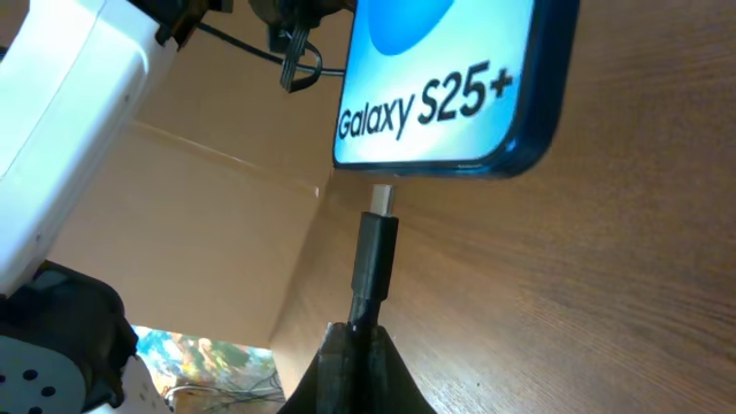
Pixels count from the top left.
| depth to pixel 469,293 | 0.37 metres |
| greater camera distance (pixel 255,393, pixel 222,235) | Pixel 255,393 |
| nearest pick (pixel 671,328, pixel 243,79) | Pixel 671,328 |
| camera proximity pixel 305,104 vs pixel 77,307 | Pixel 77,307 |
